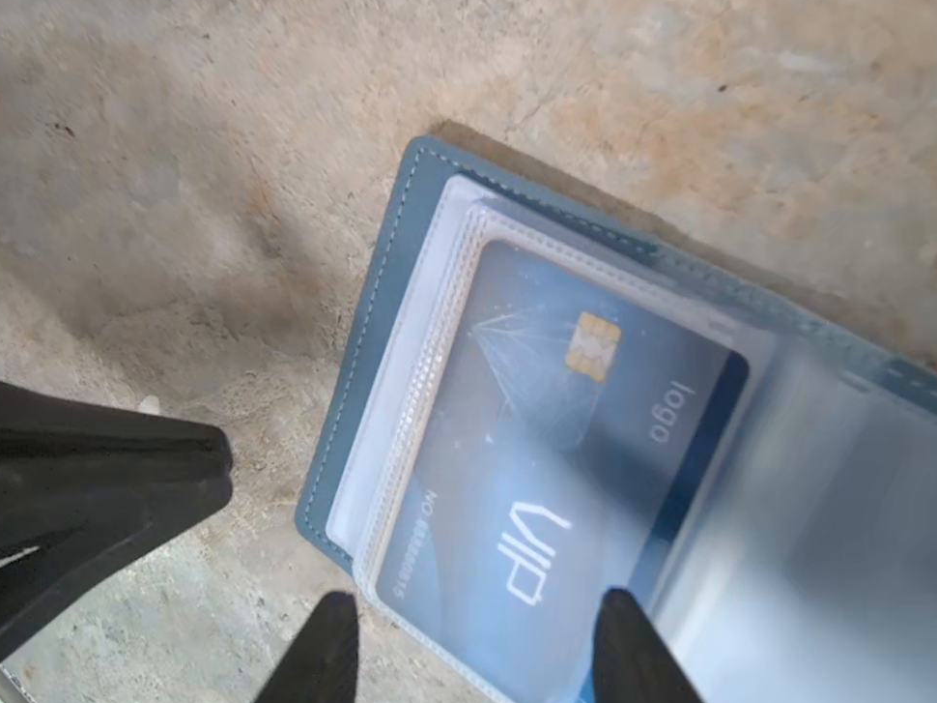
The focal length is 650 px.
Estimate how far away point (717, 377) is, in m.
0.12
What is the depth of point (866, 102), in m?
0.12
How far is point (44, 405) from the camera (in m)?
0.12
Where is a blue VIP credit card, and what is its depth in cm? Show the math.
Pixel: (584, 403)
Edges: (462, 661), (622, 297)
Size in the image = √((622 − 462)² + (661 − 297)²) = 398 px
True size ≈ 8.4 cm
Distance from the camera = focal length × true size ÷ size in the image = 650 × 8.4 ÷ 398 = 13.7 cm
